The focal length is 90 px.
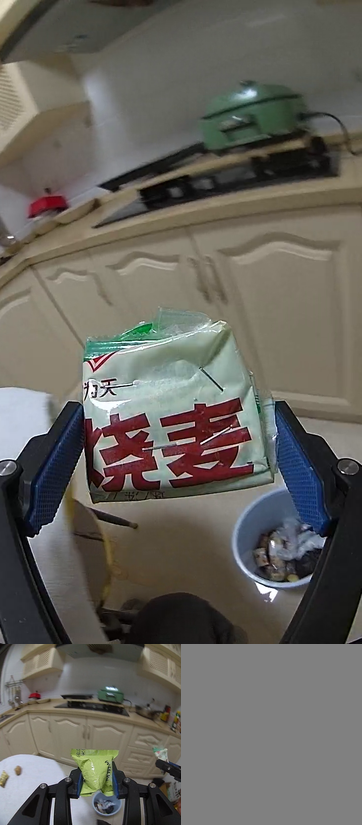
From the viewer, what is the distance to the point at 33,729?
103.3 cm

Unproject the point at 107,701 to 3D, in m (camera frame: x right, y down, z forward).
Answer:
(0.165, -0.322, 0.805)

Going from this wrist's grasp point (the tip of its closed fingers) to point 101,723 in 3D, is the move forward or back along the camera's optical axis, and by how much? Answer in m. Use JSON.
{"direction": "forward", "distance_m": 0.629}

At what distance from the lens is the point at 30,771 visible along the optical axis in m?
0.219

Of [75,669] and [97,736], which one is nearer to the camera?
[97,736]

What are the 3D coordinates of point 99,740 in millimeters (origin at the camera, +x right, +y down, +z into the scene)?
(90, 62, 851)

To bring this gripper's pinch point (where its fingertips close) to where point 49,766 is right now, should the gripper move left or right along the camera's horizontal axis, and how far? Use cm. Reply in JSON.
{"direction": "left", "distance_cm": 14.5}

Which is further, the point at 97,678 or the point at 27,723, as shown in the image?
the point at 97,678

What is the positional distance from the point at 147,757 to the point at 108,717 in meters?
0.620

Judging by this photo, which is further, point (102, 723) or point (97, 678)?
point (97, 678)

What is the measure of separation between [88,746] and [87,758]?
2.729 feet

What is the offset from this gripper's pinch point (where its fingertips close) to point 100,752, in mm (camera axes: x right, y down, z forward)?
(4, -17, -22)

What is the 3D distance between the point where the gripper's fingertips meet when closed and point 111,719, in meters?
0.634

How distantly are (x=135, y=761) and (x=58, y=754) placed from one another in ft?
3.237

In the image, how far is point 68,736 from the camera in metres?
0.933

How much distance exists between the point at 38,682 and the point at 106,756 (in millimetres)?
1926

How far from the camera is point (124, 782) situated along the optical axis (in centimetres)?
6.5

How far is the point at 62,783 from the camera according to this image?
0.219 ft

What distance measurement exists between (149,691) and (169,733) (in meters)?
0.690

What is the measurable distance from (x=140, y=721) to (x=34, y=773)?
0.762 m

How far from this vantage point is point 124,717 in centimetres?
68.0

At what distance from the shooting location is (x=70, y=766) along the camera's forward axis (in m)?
1.118

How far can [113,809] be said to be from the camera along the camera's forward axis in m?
0.574

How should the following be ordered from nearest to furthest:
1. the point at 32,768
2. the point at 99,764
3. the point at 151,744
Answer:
the point at 99,764, the point at 32,768, the point at 151,744

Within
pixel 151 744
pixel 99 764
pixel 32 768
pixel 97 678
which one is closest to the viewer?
pixel 99 764

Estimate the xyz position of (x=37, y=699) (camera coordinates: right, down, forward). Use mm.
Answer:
(-988, -658, 1309)

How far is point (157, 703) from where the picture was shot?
36.94 inches
